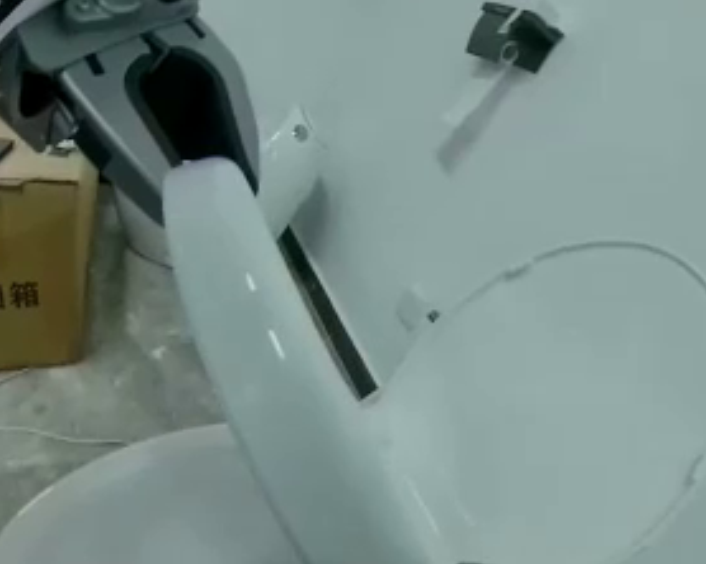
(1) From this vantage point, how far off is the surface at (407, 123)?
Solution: 1235 millimetres.
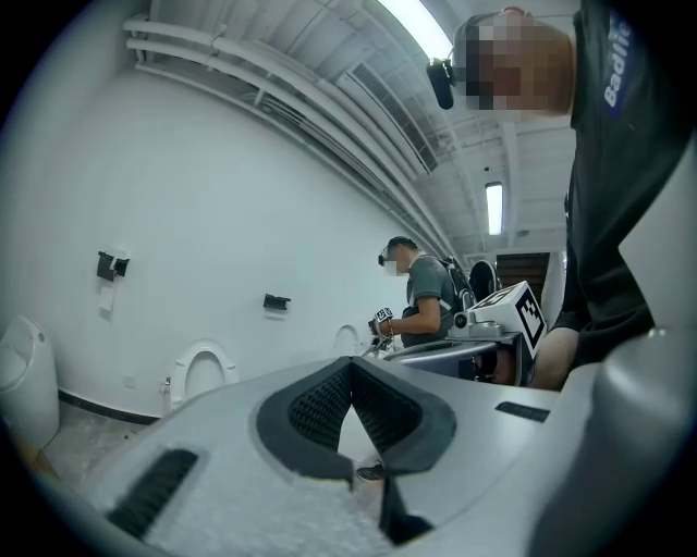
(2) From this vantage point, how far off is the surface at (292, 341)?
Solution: 1307 millimetres.
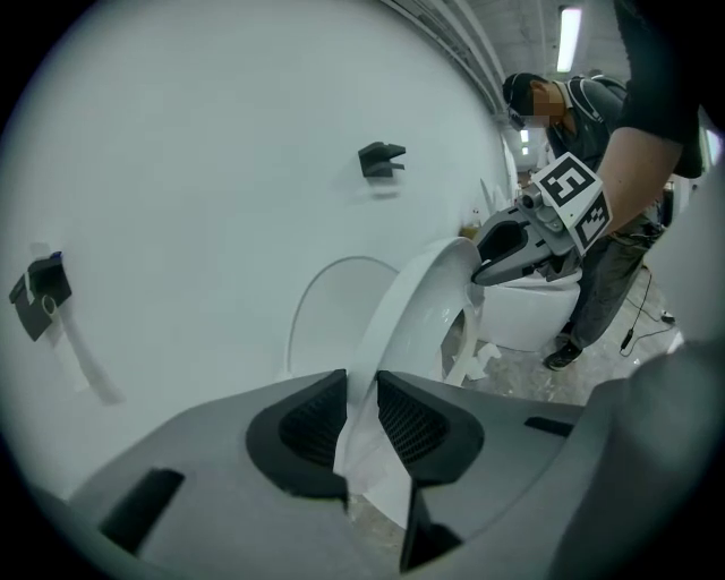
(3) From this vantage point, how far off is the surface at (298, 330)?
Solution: 222 millimetres.
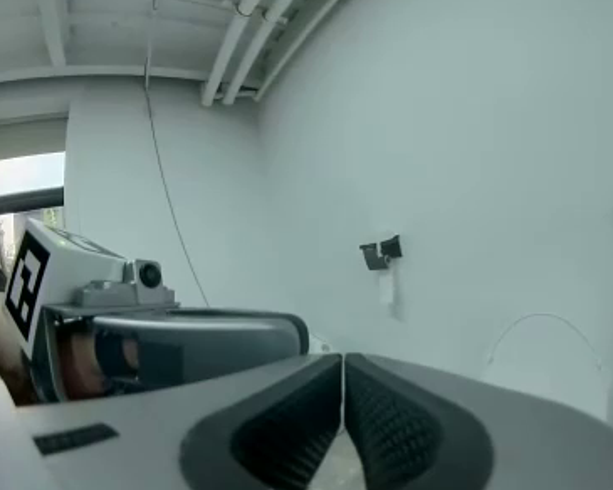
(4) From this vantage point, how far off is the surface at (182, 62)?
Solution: 1722 millimetres.
